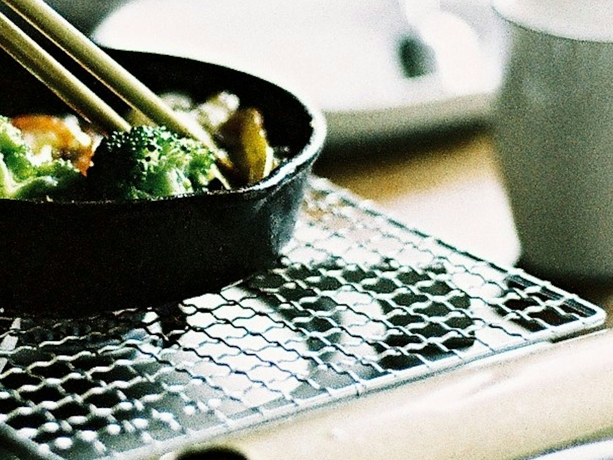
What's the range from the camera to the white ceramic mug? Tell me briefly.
33.0 inches, roughly.

